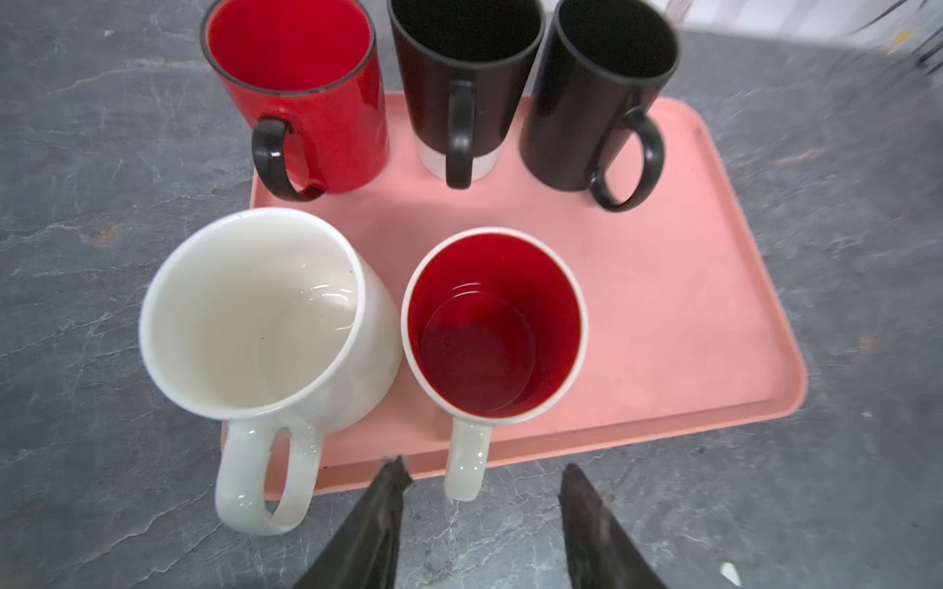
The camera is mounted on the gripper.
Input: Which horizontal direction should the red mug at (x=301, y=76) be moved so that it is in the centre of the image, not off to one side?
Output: right
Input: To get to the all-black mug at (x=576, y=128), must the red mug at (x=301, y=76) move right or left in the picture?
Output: right
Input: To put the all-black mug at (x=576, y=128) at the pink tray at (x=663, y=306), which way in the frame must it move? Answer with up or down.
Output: down
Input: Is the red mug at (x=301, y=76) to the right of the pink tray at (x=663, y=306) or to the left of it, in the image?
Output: left
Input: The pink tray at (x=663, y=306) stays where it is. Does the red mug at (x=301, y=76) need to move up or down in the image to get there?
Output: down
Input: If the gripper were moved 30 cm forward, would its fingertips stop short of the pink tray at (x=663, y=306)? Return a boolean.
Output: false
